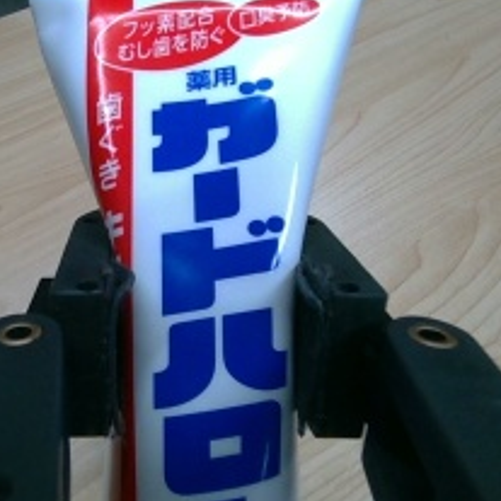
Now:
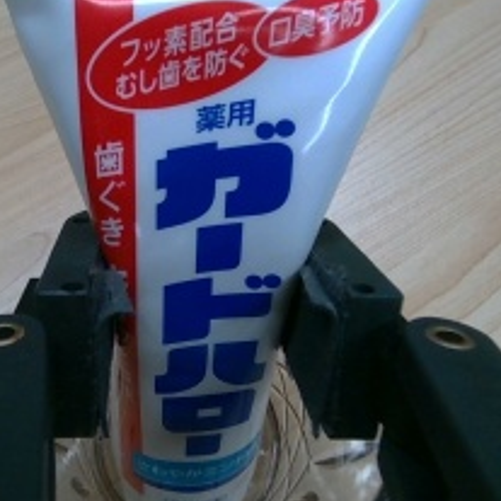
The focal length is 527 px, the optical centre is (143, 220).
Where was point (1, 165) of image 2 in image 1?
[34, 215]
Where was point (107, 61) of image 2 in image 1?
moved
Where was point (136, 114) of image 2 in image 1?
moved
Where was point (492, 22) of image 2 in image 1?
[410, 109]
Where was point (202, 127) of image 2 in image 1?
moved
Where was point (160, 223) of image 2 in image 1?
moved
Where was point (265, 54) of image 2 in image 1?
moved
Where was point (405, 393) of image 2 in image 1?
on the gripper
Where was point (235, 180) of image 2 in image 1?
moved
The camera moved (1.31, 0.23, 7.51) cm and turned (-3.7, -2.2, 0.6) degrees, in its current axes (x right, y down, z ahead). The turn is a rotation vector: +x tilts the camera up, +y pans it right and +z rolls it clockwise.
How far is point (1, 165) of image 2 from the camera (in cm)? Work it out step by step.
In image 1: (34, 215)
Lens distortion: small
Without the rotation = (34, 215) rotated by (3.7, 2.2, -0.6) degrees = (54, 182)
Shift in x = 54 - 1 = 53 px
Pixels from centre = 54 - 143 = -89 px
Depth = (focal length * move right - pixels from centre * move ahead) / shift = (527 * 1.31 - (-89) * 7.51) / 53 = (690.37 - (-668.39)) / 53 = 1358.76 / 53 = 25.6 cm
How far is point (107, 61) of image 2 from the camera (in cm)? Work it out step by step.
In image 1: it moved, so can't triangulate
Estimated depth: about 6.2 cm
